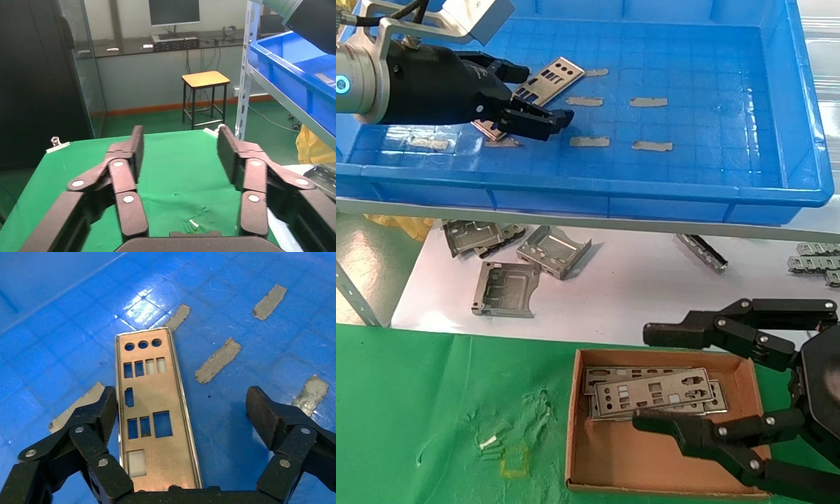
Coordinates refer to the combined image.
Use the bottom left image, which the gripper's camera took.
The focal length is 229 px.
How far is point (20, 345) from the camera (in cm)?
20.6
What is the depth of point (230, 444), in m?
0.150
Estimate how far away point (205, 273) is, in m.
0.229
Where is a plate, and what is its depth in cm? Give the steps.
Position in the image: (153, 414)
Endpoints: (120, 417), (186, 406)
Size in the image = √((186 − 120)² + (417 − 406)²) = 67 px
Physical size ≈ 4.7 cm
Depth = focal length × physical size ÷ size in the image = 229 × 4.7 ÷ 67 = 16.1 cm
